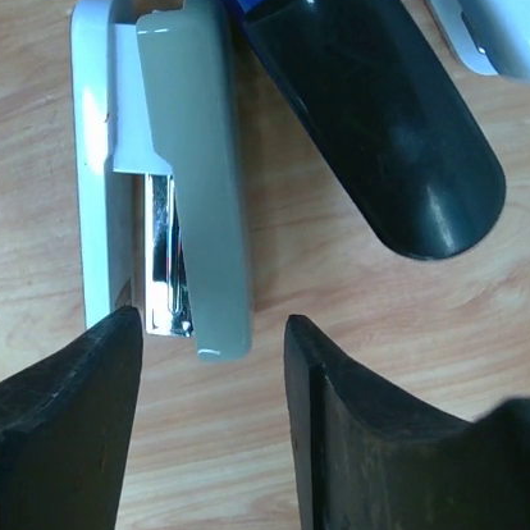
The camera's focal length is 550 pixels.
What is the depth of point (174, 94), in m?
0.134
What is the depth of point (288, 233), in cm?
17.6
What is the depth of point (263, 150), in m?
0.166
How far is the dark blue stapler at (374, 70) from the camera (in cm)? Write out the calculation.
Real size: about 2.7 cm
Edges: (299, 119), (425, 37)
Apparent size = sqrt((425 - 299)^2 + (119 - 37)^2) = 150 px
Distance = focal length * real size / apparent size = 550 * 2.7 / 150 = 9.9 cm
